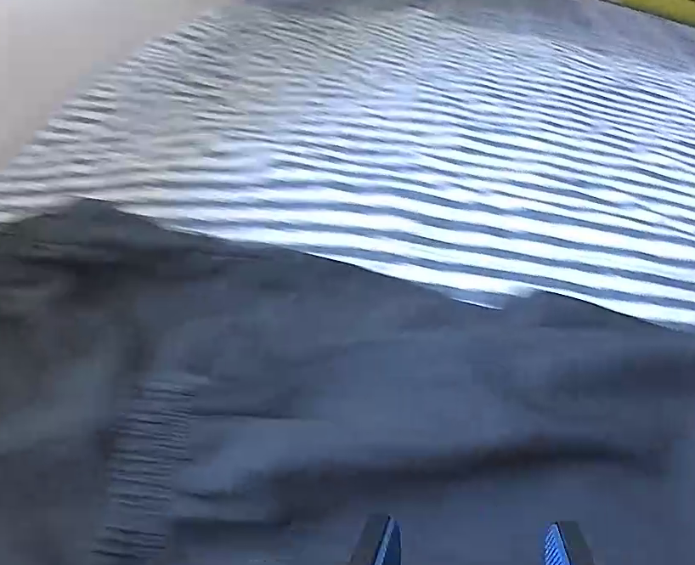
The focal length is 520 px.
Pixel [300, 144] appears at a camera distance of 15.9 in.
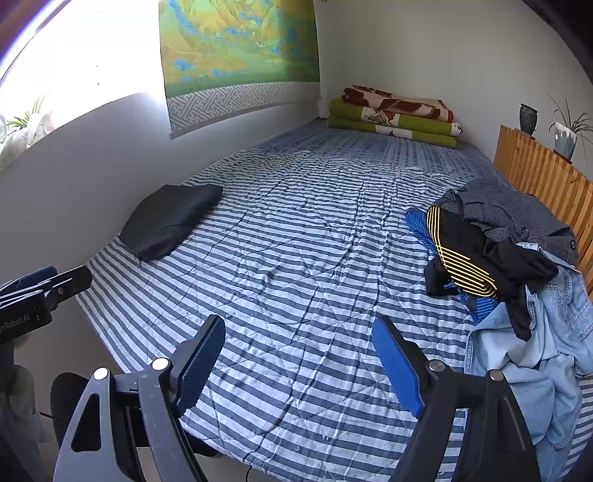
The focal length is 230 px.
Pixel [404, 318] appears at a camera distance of 12.0 in.
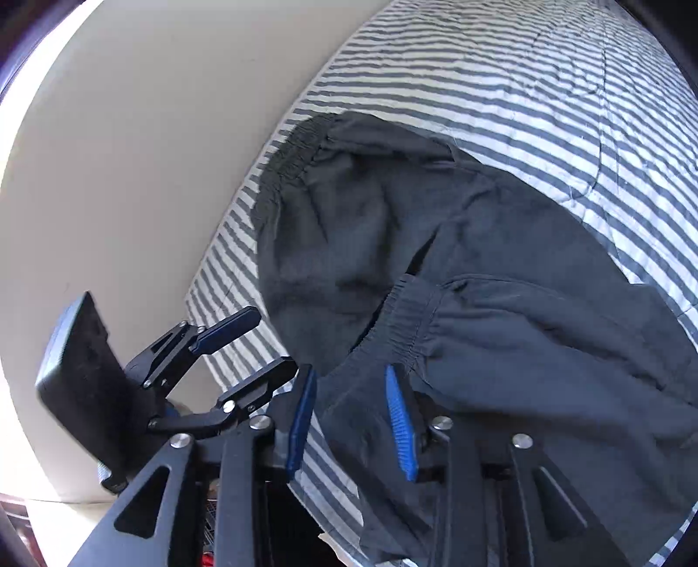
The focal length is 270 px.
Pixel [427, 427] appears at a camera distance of 3.0 in.
